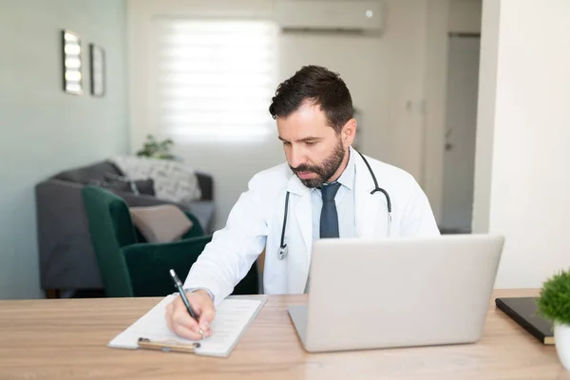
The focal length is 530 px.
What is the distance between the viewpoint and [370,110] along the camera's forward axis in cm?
616

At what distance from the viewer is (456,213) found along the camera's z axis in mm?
6207

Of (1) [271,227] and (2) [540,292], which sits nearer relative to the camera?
(2) [540,292]

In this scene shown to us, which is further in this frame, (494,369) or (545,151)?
(545,151)

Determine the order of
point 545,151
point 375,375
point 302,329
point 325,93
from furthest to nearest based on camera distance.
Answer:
point 545,151 > point 325,93 > point 302,329 > point 375,375

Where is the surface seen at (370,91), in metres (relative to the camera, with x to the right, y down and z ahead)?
(0.99, -1.14, 6.14)

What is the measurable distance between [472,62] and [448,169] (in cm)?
127

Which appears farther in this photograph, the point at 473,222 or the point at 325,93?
the point at 473,222

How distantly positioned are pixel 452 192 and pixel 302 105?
513cm

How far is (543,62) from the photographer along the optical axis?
189 centimetres

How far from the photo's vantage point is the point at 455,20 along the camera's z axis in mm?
5906

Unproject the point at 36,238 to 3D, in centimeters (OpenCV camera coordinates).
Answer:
(-162, 32, 343)

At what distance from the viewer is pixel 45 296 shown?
3.54 m

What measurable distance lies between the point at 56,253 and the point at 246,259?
229 centimetres

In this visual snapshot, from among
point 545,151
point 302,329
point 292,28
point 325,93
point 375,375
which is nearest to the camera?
point 375,375

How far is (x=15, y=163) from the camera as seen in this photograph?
10.2 ft

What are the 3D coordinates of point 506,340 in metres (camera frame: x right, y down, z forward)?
(0.46, 0.31, 1.10)

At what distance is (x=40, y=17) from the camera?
343 centimetres

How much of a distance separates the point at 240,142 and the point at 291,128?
4720 millimetres

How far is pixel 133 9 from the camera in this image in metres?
5.92

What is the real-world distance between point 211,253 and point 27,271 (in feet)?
7.79

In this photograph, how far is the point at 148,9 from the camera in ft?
19.5

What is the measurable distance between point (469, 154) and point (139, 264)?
15.5 ft
